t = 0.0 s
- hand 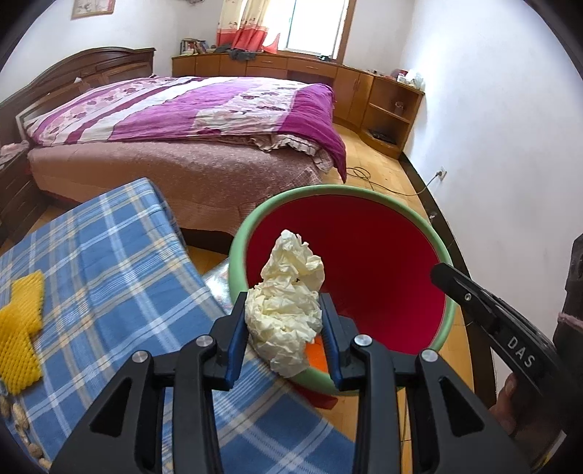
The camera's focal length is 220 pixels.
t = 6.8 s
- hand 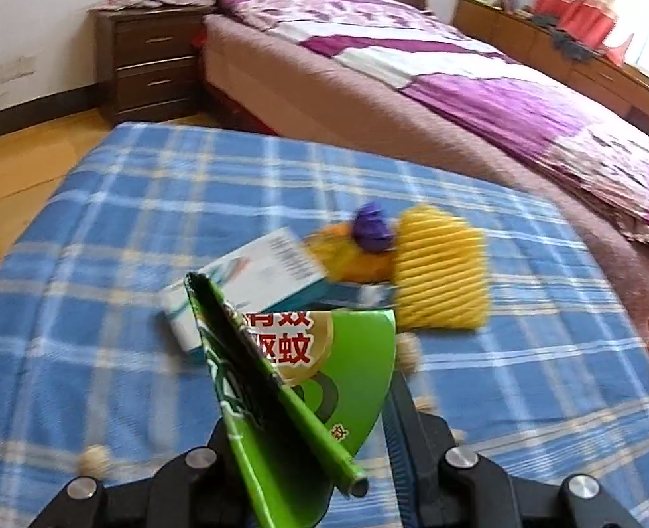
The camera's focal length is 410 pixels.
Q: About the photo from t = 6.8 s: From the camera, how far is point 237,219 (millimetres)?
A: Approx. 324 millimetres.
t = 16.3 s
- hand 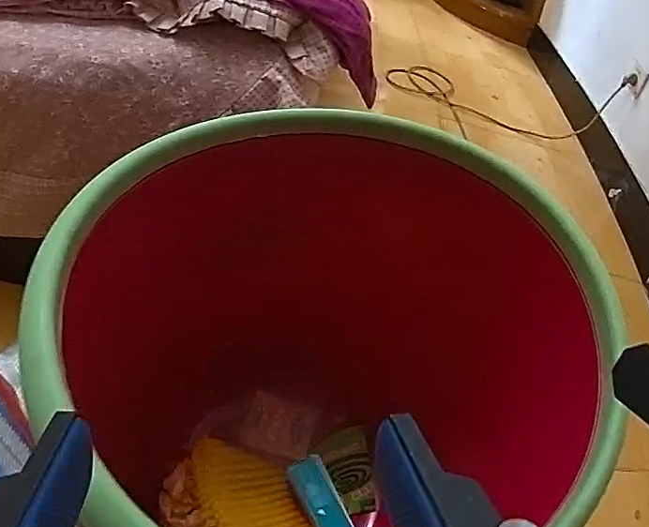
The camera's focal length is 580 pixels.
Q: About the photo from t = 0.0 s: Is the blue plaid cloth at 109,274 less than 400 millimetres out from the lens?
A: Yes.
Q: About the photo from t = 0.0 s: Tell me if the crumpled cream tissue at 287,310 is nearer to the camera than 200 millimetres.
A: Yes.
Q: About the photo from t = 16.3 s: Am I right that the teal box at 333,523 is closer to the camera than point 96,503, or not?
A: No.
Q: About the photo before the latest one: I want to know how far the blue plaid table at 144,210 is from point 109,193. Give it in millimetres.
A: Approx. 42 millimetres.
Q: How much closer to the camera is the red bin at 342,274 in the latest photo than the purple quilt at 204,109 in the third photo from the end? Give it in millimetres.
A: 273 millimetres.
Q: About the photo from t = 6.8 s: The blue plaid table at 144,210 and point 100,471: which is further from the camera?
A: The blue plaid table at 144,210.
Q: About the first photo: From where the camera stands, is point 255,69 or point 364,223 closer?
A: Point 364,223.
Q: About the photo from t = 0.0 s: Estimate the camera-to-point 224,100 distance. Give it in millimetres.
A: Approx. 844 millimetres.
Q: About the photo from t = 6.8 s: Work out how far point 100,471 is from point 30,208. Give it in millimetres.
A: Approx. 1288 millimetres.
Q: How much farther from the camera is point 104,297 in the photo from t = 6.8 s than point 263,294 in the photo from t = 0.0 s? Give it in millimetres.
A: 137 millimetres.
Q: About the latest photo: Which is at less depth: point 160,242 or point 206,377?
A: Point 160,242.
